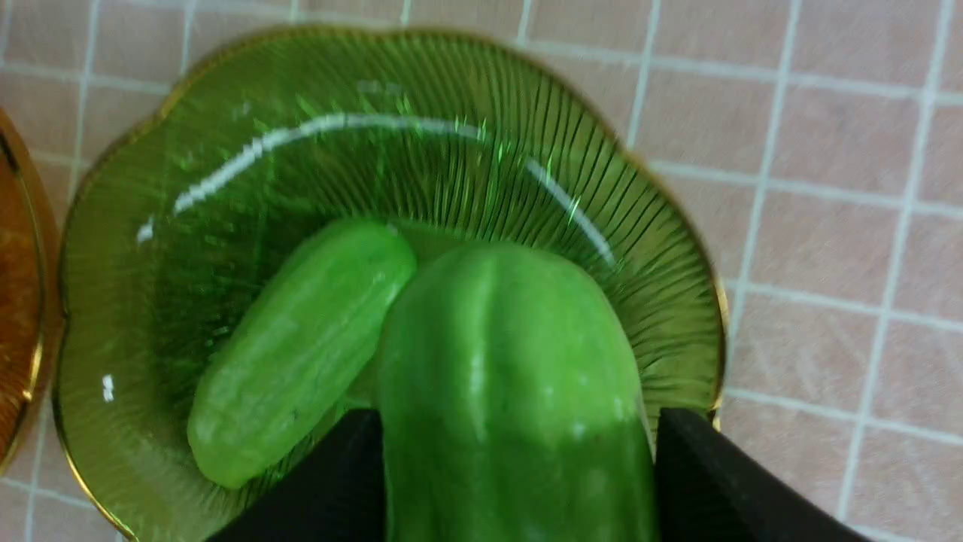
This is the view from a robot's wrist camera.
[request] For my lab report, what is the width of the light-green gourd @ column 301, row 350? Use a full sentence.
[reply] For the light-green gourd @ column 301, row 350, the width is 1.9 in.
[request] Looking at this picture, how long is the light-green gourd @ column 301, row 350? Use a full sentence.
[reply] Lengthwise, the light-green gourd @ column 301, row 350 comes in at around 4.5 in.
